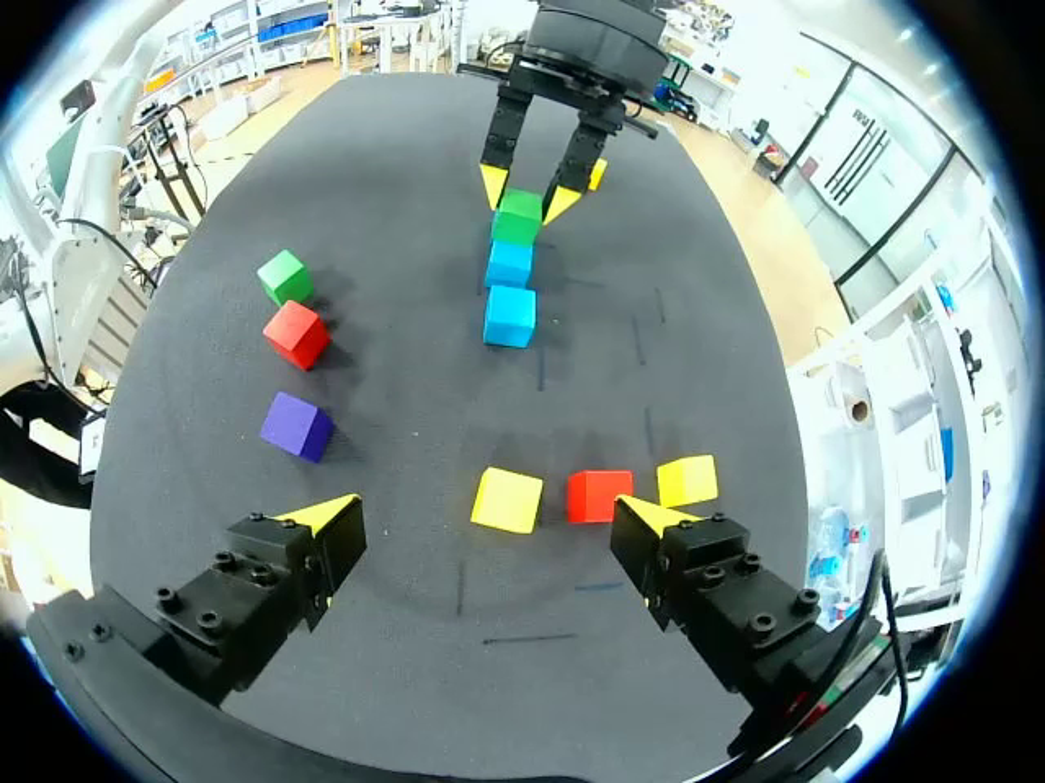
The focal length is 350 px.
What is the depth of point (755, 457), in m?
0.242
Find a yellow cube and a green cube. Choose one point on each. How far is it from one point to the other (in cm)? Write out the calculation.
Yellow cube: pixel (510, 496), depth ≈ 17.3 cm
Green cube: pixel (284, 276), depth ≈ 20.2 cm
Difference across the image ≈ 20.6 cm
Depth difference = 20.2 − 17.3 = 2.9 cm
Straight-line distance = √(difference across the image² + depth difference²) = √(20.6² + 2.9²) = 20.8 cm
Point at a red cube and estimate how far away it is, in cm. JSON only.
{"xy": [296, 330], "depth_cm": 18.8}
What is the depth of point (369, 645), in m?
0.149
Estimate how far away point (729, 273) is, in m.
0.334
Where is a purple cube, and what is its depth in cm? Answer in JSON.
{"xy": [299, 428], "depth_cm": 16.6}
